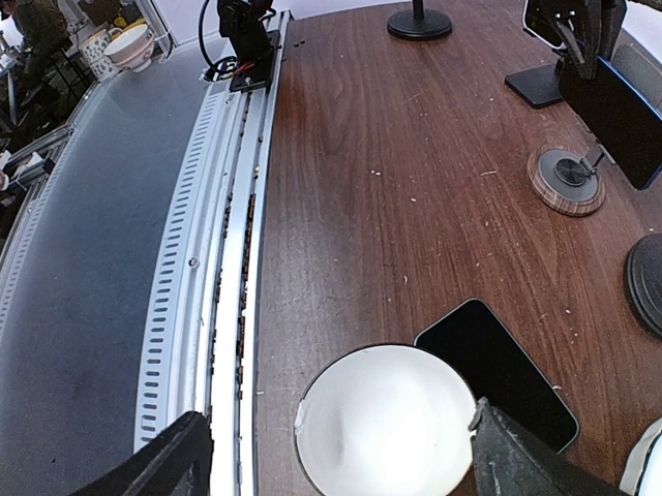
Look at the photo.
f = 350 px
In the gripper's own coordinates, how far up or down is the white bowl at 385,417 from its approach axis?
Move 0.089 m down.
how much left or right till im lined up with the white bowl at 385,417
Just about 0.028 m right.
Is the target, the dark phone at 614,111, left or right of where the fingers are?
Right, judging by the image.
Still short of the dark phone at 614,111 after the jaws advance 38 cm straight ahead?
No
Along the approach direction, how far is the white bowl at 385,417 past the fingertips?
The white bowl at 385,417: 0.075 m.
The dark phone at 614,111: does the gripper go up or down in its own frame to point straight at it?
Go up.
